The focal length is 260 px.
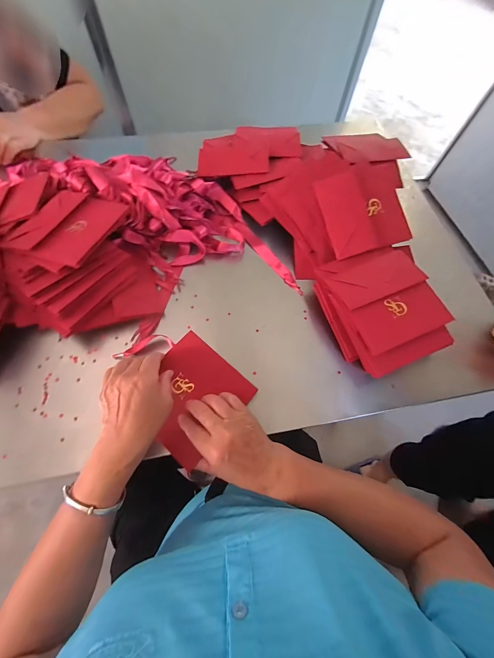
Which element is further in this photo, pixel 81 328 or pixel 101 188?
pixel 101 188

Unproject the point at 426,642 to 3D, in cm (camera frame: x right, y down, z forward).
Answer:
(11.4, 20.0, 16.7)

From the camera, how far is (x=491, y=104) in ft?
4.903

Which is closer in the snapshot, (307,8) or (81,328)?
(81,328)

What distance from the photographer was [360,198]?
437mm

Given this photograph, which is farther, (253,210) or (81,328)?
(253,210)

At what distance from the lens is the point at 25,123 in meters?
0.588

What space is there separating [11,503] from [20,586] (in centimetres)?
115.7

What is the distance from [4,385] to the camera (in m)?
0.434

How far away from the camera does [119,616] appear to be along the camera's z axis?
202 millimetres

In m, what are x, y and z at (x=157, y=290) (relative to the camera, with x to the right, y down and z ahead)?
(-0.155, -0.067, 0.455)

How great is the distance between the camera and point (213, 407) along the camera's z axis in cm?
32.5

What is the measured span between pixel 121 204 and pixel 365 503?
572mm

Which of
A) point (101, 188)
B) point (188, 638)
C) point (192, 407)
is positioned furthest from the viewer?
point (101, 188)

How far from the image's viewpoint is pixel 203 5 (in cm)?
96.8

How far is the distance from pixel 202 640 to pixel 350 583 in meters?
0.112

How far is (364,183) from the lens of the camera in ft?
1.458

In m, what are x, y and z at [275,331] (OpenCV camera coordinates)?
(0.069, 0.007, 0.629)

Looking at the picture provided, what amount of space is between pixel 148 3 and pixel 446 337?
141.4 centimetres

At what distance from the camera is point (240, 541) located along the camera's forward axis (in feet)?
0.802

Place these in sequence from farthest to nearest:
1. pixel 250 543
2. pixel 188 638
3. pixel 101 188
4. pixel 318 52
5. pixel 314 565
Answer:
pixel 318 52 > pixel 101 188 > pixel 250 543 > pixel 314 565 > pixel 188 638

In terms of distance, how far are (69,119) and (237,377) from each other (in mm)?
823

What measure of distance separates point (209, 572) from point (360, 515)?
0.181 metres
